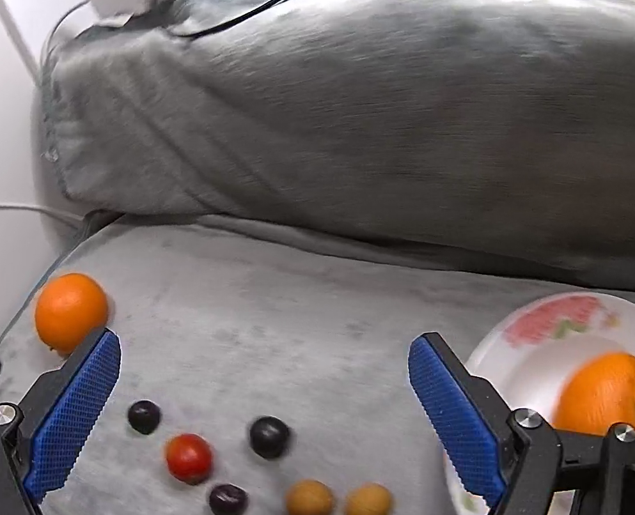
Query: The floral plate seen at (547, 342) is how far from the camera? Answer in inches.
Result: 8.6 inches
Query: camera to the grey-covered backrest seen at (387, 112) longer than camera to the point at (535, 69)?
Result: Yes
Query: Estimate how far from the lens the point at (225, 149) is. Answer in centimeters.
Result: 28.2 centimeters
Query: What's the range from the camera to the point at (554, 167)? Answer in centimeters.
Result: 19.3 centimeters
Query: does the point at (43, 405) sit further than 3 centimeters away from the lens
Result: Yes
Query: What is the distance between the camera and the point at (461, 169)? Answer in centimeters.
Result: 21.9 centimeters
